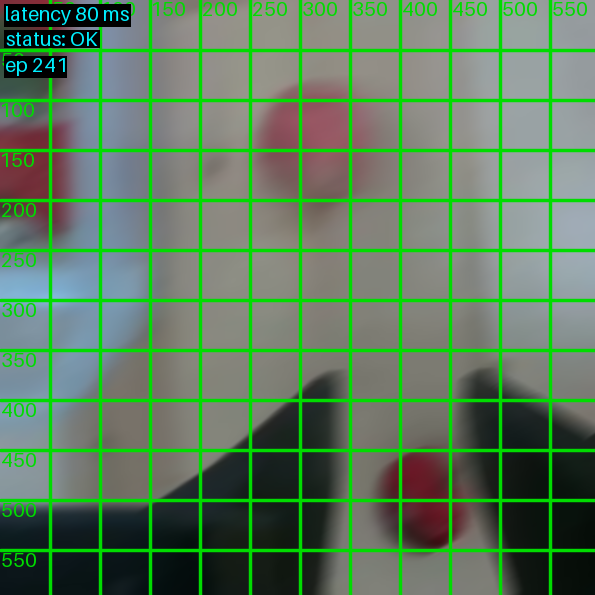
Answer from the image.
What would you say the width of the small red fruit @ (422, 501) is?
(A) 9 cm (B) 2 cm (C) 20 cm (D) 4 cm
B
